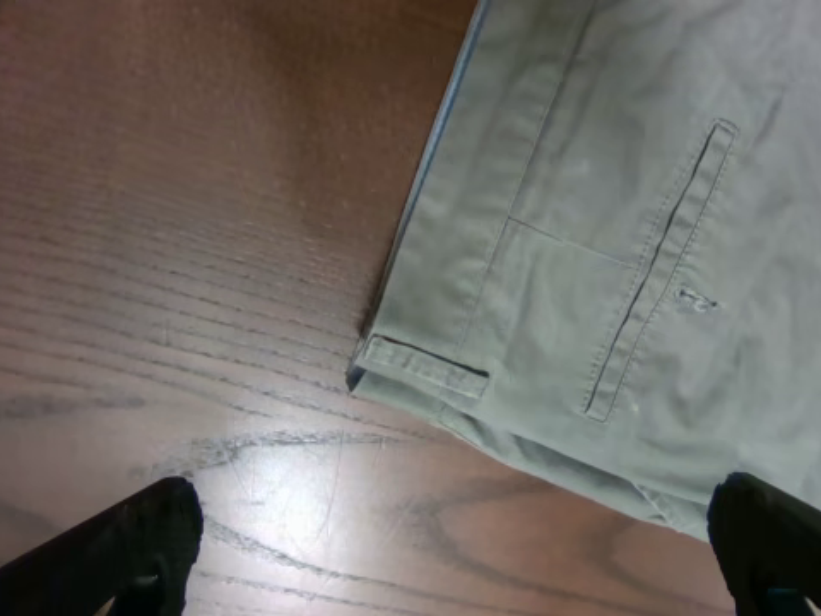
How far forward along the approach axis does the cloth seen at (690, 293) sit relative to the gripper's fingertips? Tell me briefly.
Still 15.2 centimetres.
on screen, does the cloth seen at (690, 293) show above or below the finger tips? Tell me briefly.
In the photo, the cloth seen at (690, 293) is above the finger tips.
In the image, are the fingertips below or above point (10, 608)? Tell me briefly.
In the image, the fingertips are above point (10, 608).
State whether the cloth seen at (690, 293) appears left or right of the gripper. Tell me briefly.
Looks like right.
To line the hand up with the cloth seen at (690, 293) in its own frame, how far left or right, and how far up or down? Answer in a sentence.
It's 10.3 centimetres right and 2.9 centimetres down in the gripper's frame.
